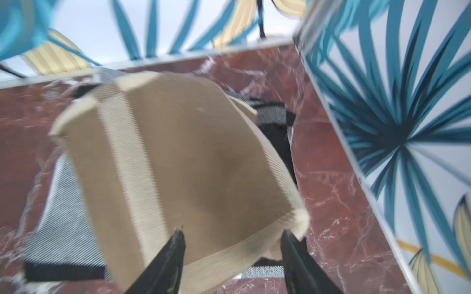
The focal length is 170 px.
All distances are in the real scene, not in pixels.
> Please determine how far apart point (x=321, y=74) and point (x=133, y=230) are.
It's about 44 centimetres.
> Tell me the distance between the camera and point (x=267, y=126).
Looks like 26 centimetres.
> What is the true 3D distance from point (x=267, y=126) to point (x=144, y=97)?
The distance is about 17 centimetres.
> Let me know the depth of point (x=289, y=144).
I'd say 25 centimetres.
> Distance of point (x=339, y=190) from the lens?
I'd estimate 27 centimetres.
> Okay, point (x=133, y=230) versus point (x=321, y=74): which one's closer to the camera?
The nearer one is point (x=133, y=230).
